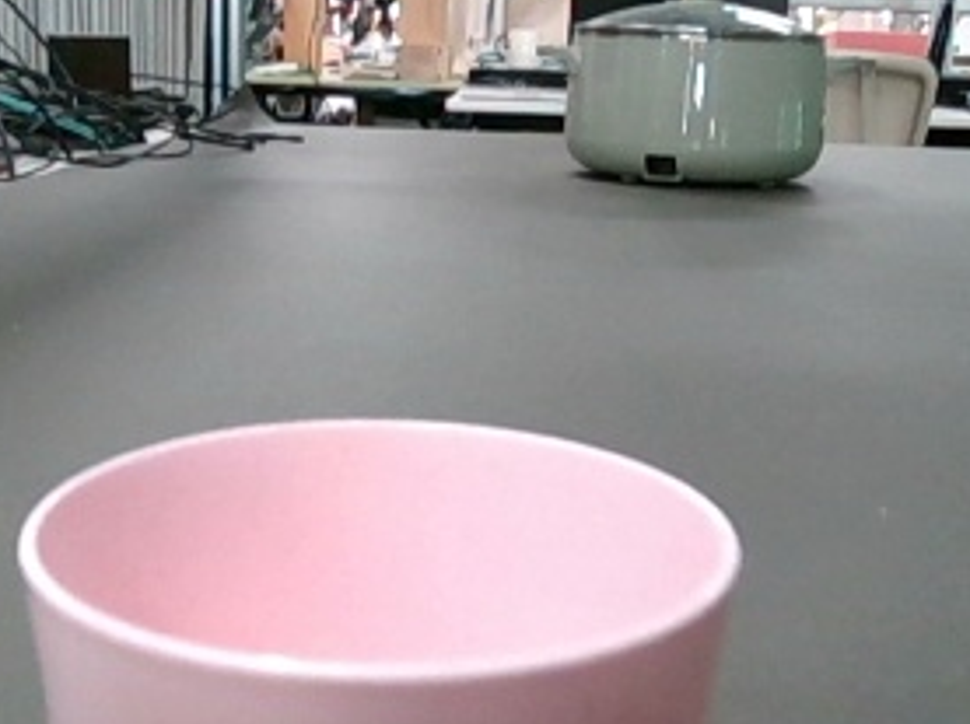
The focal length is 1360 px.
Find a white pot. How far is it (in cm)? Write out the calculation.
Location: (691, 92)
Edge pixels: (577, 72), (825, 82)
Apparent size = √((825 - 577)² + (82 - 72)²) = 248 px
Real size ≈ 22.8 cm
Depth = focal length × real size / apparent size = 1360 × 22.8 / 248 = 125.0 cm
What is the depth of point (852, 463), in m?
0.437
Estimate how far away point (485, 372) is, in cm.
54.3
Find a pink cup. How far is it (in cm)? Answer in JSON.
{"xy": [379, 715], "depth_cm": 11.3}
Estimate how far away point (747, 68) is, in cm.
120.4
